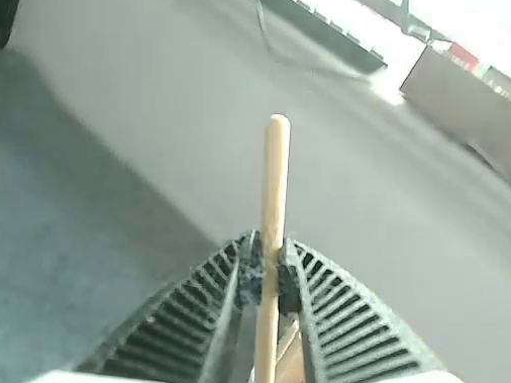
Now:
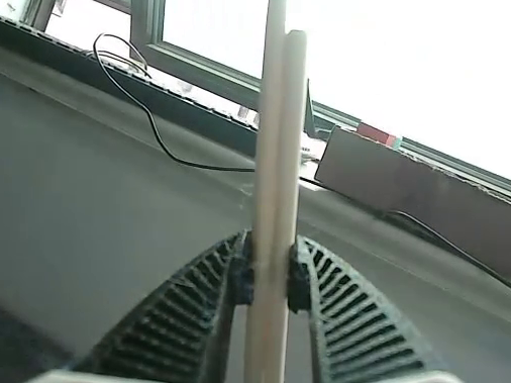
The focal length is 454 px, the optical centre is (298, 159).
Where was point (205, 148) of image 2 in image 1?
[302, 45]
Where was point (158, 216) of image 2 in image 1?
[250, 98]
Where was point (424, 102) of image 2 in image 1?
out of view
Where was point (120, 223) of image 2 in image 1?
[218, 98]
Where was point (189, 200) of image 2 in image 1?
[280, 89]
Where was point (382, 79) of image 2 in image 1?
out of view
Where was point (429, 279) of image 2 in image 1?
[483, 201]
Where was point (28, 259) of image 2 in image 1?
[140, 112]
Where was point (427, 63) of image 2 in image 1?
out of view
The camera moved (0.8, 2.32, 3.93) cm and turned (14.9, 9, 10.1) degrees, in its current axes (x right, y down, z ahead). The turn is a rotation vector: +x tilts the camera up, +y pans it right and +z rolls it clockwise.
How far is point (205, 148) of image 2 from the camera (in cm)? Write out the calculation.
Match in image 1: (302, 45)
Lens distortion: small
With the camera's turn undone = (302, 45) rotated by (-14.9, -9, -10.1) degrees = (222, 172)
Disparity in y = 172 - 148 = 24 px
Pixels from centre = 172 - 159 = 13 px
Depth = (focal length × move down - pixels from centre × move ahead) / disparity = (454 × 2.32 - 13 × 3.93) / 24 = (1053.28 - 51.09) / 24 = 1002.19 / 24 = 41.8 cm
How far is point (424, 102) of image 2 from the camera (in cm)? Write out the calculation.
Match in image 1: out of view, so can't triangulate
Depth ≈ 73.2 cm
